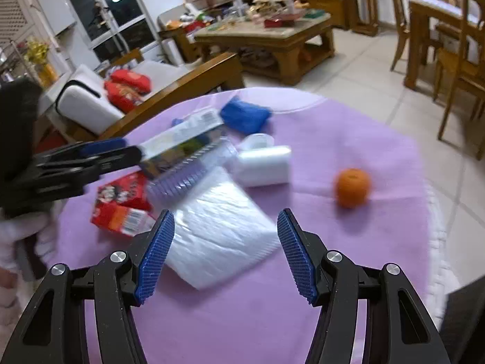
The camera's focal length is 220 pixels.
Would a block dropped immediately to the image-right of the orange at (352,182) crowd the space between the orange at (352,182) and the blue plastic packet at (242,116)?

No

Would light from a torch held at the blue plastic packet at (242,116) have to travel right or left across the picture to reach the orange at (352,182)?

Right

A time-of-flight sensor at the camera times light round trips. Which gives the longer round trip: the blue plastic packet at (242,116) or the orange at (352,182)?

The blue plastic packet

